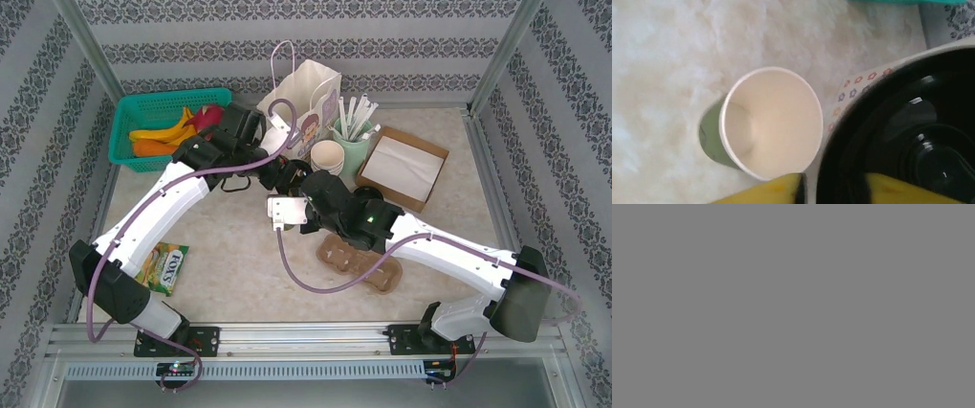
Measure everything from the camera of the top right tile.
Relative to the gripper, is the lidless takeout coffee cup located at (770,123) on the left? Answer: Yes.
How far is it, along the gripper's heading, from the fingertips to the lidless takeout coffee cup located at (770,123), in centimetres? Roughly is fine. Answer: 19 cm.
